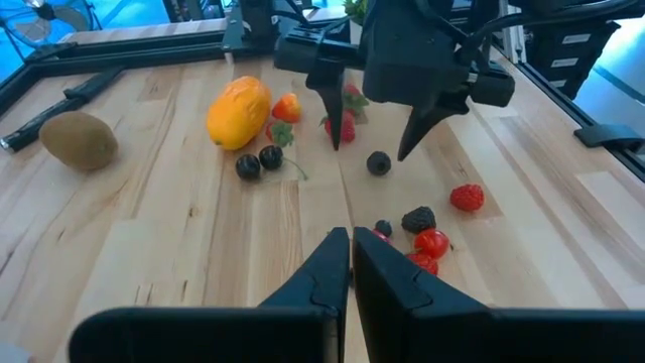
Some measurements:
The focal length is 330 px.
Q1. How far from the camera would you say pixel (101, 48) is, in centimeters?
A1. 54.7

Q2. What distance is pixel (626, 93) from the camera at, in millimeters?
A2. 1837

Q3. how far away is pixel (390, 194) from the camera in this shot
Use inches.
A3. 12.0

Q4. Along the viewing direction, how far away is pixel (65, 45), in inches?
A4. 21.7

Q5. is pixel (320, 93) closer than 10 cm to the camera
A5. Nope

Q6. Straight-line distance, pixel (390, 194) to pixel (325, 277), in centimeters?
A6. 24.5

